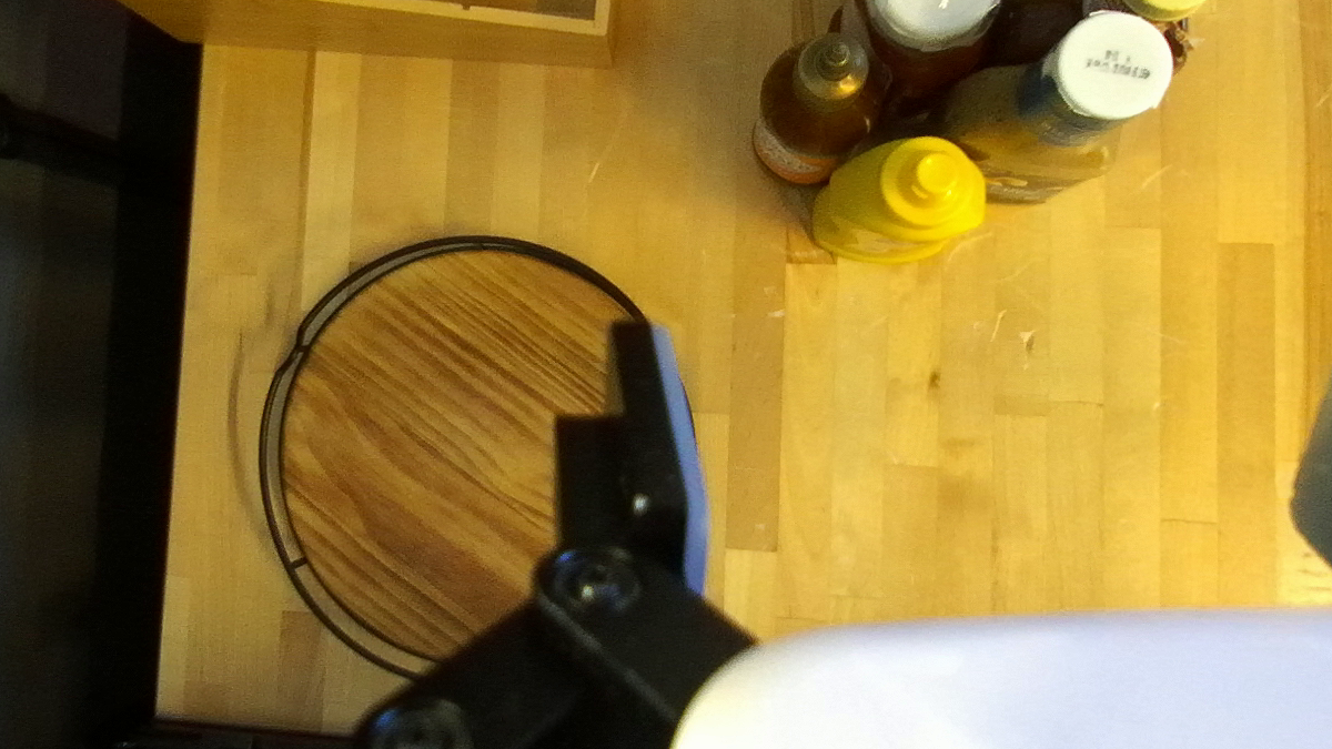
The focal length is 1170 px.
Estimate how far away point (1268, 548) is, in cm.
60.7
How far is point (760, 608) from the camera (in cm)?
64.3
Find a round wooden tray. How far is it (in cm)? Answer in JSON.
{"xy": [450, 352], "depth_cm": 65.4}
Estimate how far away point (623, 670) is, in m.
0.10
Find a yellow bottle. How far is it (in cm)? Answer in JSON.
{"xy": [901, 198], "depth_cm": 51.7}
